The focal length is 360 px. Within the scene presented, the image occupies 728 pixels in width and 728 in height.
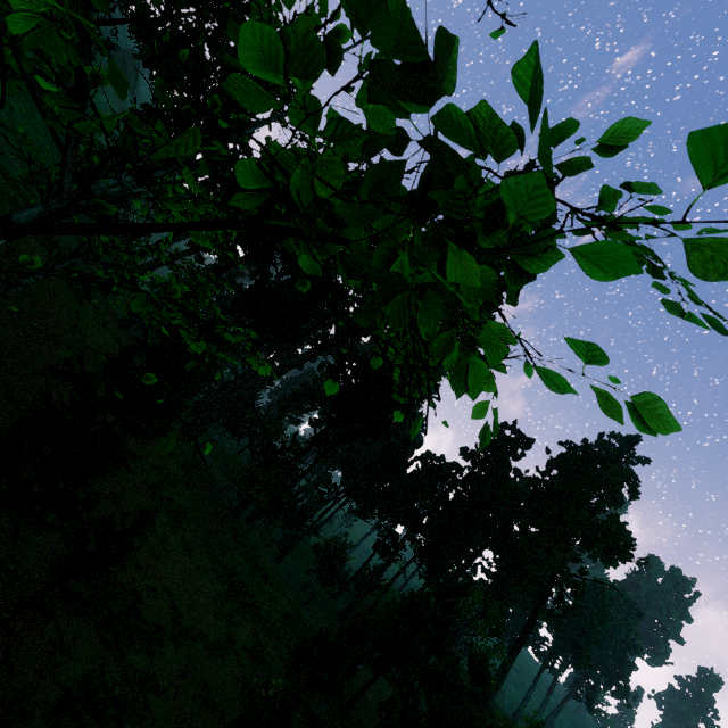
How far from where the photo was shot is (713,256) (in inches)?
39.8

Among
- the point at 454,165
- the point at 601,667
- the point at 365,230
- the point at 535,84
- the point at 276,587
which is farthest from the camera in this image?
the point at 601,667

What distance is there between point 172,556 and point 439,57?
23084 millimetres

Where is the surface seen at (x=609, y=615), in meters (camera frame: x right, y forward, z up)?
(52.02, 77.25, -53.47)

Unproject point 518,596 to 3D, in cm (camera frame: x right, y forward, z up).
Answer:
(2874, 6788, -4338)

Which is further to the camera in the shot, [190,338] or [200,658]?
[200,658]

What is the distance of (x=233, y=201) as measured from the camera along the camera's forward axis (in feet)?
11.2

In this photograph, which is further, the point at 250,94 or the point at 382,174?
the point at 382,174

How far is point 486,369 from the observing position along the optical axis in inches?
68.9

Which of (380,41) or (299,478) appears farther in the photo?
(299,478)

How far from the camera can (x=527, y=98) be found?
147 cm

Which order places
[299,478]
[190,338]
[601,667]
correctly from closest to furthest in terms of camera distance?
[190,338]
[299,478]
[601,667]

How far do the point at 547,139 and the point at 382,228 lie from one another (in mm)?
1680

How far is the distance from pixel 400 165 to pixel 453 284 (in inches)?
68.6

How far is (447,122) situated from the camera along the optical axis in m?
1.82

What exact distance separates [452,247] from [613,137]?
172 cm

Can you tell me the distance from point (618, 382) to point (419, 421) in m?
1.11

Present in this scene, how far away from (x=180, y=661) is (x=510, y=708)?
9409cm

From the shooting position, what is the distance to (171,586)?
16859 millimetres

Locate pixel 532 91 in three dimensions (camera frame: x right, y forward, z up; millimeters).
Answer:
(647, 1395, 1044)

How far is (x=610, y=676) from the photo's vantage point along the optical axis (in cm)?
7312

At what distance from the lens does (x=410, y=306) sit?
6.91ft

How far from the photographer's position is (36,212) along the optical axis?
478 centimetres
